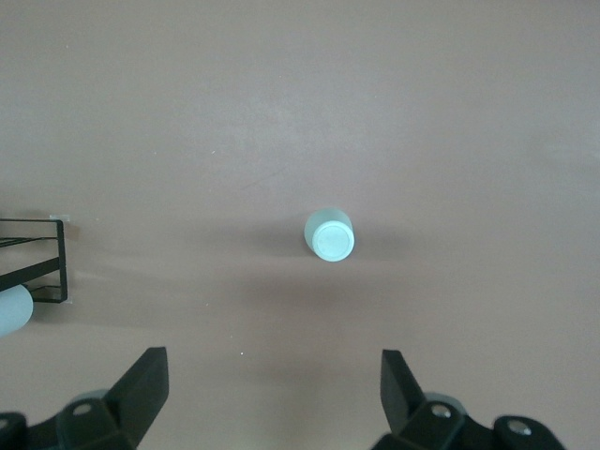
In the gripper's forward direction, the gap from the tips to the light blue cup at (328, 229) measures 32.1 cm.
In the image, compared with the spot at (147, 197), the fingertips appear lower.
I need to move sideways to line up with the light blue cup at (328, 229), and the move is 4.8 cm to the right.
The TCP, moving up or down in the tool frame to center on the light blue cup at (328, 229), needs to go 1.9 cm up.
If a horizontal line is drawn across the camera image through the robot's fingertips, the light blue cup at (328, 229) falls above it.
